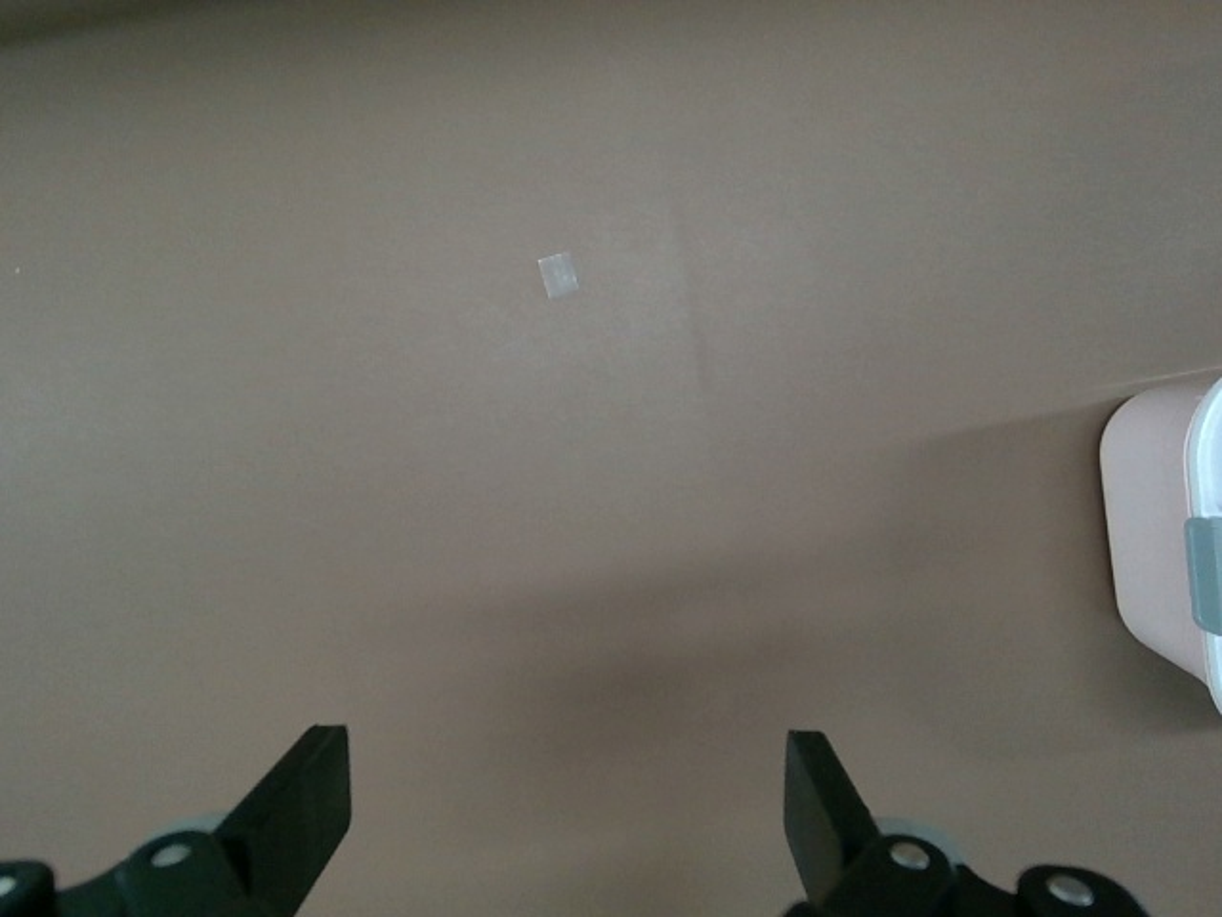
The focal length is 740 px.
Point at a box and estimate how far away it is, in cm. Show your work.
Position in the image: (1150, 526)
Edge pixels: (1160, 384), (1160, 656)
Size in pixels = 656 − 384 = 272 px
Real size ≈ 18.2 cm
Depth = focal length × real size ÷ size in pixels = 740 × 18.2 ÷ 272 = 49.5 cm
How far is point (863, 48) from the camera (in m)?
0.53
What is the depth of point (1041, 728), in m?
0.56
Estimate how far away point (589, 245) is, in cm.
54.7
